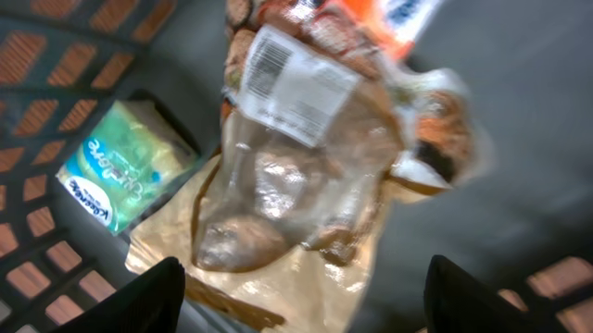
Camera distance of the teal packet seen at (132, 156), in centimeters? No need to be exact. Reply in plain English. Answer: The teal packet seen at (132, 156) is at a depth of 16 centimeters.
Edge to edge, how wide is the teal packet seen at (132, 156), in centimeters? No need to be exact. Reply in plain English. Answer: A grasp on the teal packet seen at (132, 156) requires a jaw opening of about 7 centimeters.
